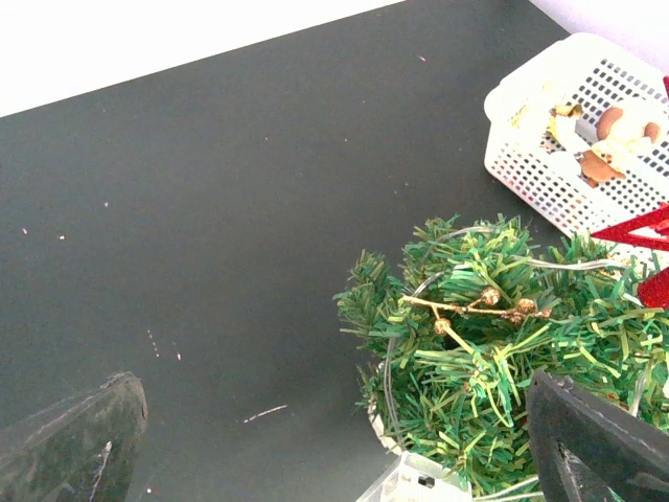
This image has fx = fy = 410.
So how much further back is the point at <584, 325> than the point at <127, 407>, then? Tell me briefly. The gap is 6.7 cm.
Would you say the point at <530, 51> or the point at <66, 111> is farther from the camera? Tell me briefly. My answer is the point at <530, 51>.
How long would a straight line from the point at <127, 407> to the point at <593, 201> be? Tell me briefly. Straight line: 47.4 cm.
By how much does the camera's distance to the point at <623, 180> exceed its distance to the point at <593, 201>? Tell me briefly. It's 14.8 cm deeper.
the depth at the point at <435, 423>? Tell me briefly. Roughly 17.9 cm.
For the log: distance between the point at <435, 423> and the point at <623, 180>? Tell me briefly. They're about 56.9 cm apart.
